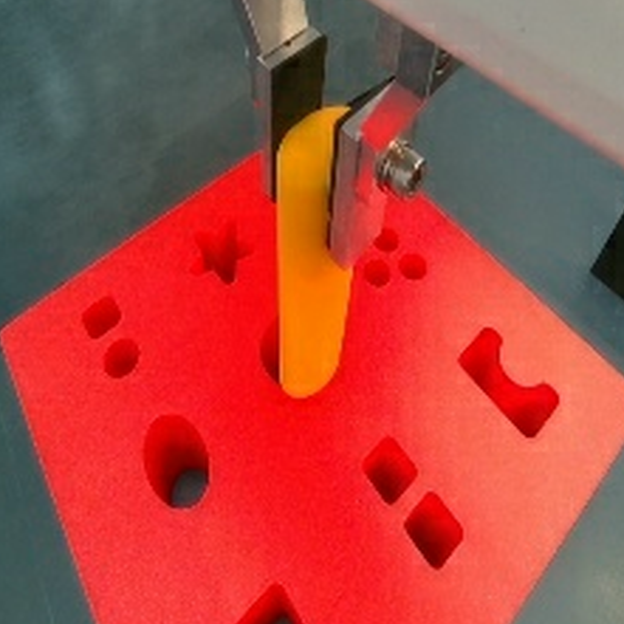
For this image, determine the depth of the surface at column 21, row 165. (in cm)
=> 27.9 centimeters
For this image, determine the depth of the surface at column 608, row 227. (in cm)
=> 33.2 centimeters
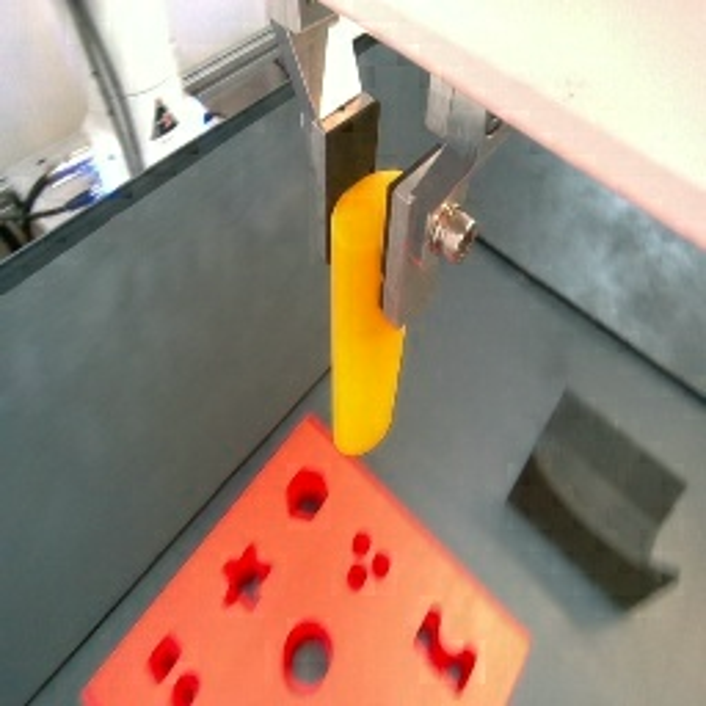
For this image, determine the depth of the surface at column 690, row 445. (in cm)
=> 45.3 centimeters
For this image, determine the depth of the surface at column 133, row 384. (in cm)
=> 37.8 centimeters
